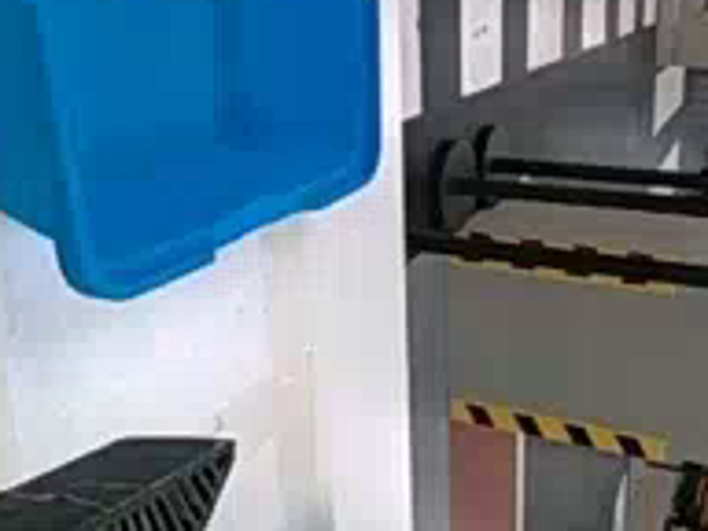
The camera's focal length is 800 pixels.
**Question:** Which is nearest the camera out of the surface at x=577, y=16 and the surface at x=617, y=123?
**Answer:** The surface at x=577, y=16.

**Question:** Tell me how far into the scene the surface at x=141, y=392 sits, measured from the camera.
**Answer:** 0.47 m.

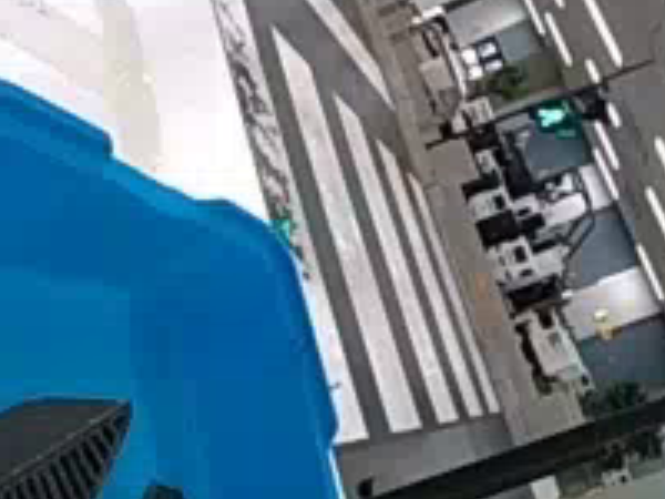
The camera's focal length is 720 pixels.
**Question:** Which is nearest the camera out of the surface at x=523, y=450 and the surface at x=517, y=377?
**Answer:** The surface at x=523, y=450.

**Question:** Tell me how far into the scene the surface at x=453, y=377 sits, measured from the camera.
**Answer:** 5.05 m.

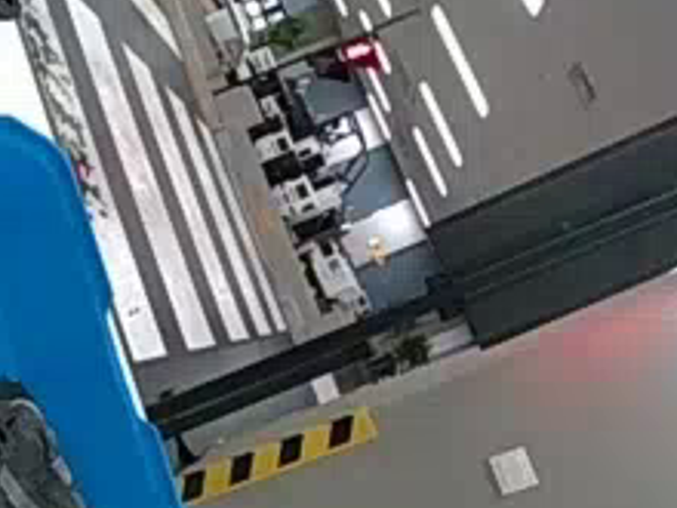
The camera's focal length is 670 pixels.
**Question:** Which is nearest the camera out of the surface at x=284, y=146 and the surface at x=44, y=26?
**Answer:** The surface at x=44, y=26.

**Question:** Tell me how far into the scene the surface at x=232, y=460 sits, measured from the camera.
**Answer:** 2.42 m.

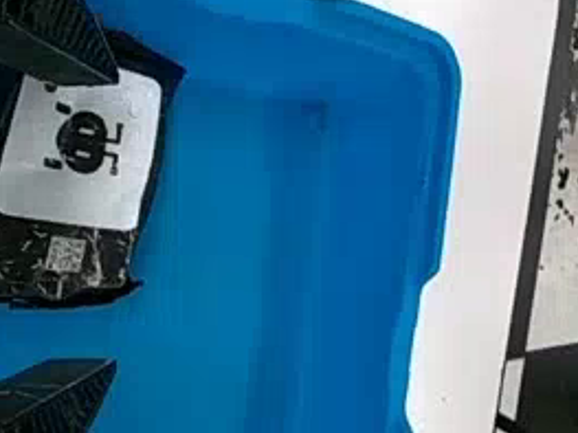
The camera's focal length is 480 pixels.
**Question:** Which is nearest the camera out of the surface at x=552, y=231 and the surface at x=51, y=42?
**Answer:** The surface at x=51, y=42.

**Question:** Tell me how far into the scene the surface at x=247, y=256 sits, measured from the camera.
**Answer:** 0.27 m.

